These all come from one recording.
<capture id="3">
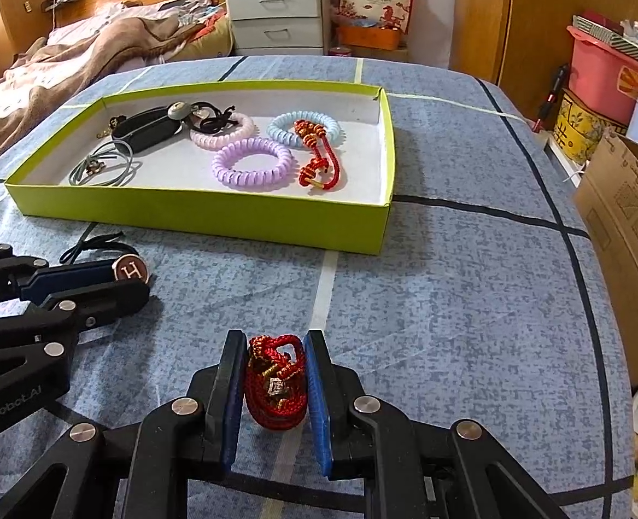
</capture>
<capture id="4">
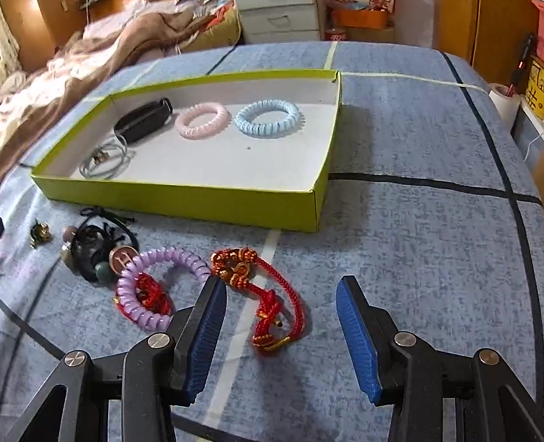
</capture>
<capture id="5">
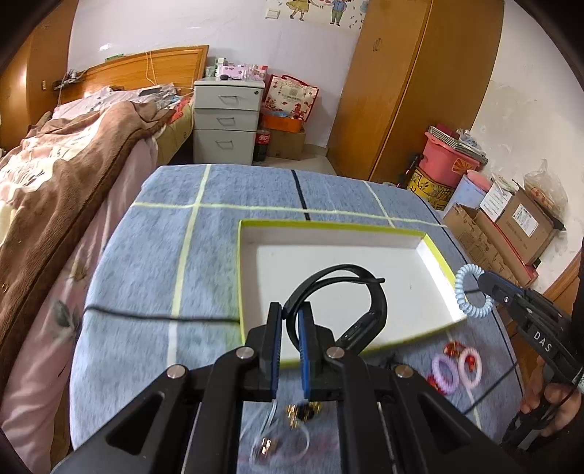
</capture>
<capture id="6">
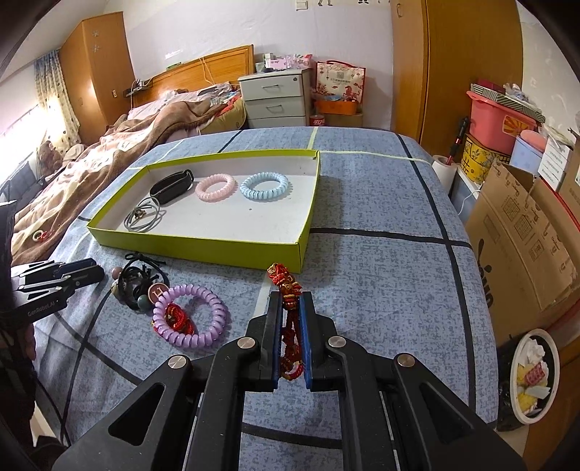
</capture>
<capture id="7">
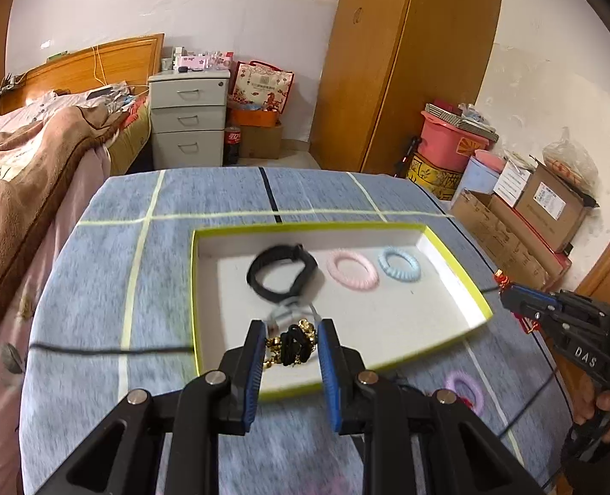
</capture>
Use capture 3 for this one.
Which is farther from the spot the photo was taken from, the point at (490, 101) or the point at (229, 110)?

point at (490, 101)

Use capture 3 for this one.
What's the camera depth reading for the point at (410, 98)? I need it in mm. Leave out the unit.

301

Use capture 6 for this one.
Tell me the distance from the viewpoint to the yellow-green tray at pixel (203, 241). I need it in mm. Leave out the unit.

159

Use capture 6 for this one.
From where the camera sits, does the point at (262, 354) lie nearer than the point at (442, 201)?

yes

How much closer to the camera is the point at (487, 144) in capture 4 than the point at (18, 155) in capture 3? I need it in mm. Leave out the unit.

80

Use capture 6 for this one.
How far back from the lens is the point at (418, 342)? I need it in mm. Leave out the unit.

117

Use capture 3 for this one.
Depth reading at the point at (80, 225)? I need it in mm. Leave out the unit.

186

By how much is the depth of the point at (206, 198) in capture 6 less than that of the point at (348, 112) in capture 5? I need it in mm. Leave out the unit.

1081

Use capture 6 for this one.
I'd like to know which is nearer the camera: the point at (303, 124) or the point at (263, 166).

point at (263, 166)

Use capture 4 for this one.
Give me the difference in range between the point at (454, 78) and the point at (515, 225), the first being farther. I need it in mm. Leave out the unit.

119

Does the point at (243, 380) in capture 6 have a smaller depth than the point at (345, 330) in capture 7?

yes

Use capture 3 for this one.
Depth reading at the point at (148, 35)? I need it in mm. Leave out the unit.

925

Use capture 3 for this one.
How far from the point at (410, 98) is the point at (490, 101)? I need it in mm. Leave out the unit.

103

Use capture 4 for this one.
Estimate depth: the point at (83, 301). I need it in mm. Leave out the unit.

157

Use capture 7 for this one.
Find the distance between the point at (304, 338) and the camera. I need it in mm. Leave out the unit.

119

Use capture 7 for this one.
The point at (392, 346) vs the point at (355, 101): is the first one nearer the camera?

yes

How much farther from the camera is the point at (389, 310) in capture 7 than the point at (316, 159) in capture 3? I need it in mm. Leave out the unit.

35

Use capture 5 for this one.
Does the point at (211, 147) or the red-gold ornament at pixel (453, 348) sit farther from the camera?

point at (211, 147)

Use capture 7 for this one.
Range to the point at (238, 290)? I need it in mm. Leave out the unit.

221

